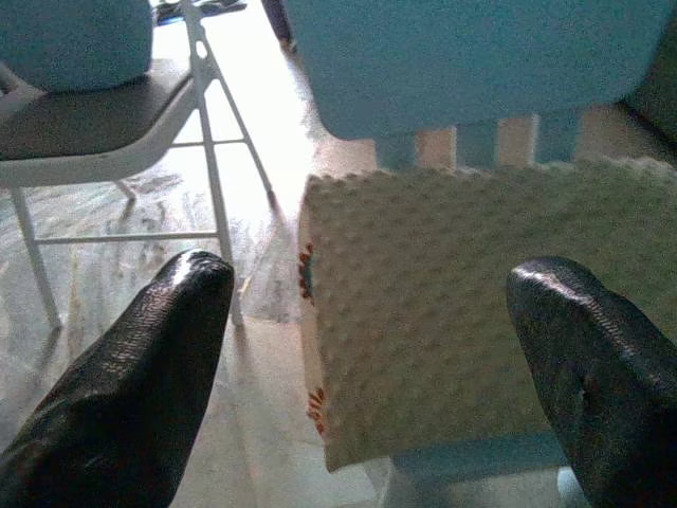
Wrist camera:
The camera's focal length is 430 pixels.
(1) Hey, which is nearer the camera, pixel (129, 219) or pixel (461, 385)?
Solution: pixel (461, 385)
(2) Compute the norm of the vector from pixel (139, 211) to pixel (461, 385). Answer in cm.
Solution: 101.2 cm
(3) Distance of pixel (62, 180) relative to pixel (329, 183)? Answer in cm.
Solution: 41.6 cm
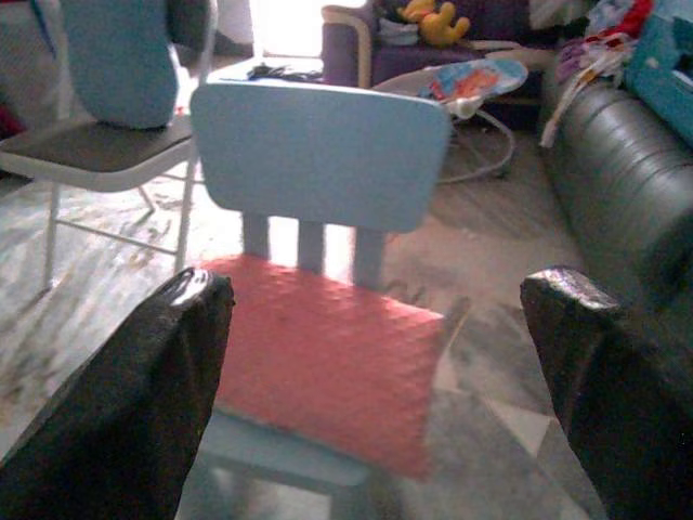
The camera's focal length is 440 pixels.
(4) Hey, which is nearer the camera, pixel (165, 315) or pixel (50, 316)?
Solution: pixel (165, 315)
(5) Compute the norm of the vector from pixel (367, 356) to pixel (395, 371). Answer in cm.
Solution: 4.0 cm
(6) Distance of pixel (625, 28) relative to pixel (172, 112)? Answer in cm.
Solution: 129.3 cm
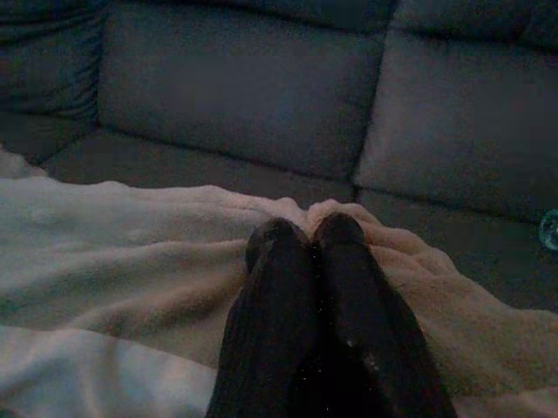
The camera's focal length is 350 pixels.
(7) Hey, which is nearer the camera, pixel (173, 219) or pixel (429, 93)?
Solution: pixel (173, 219)
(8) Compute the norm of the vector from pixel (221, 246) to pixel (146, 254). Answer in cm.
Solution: 2.1 cm
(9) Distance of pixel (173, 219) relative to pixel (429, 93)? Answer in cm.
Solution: 58.5 cm
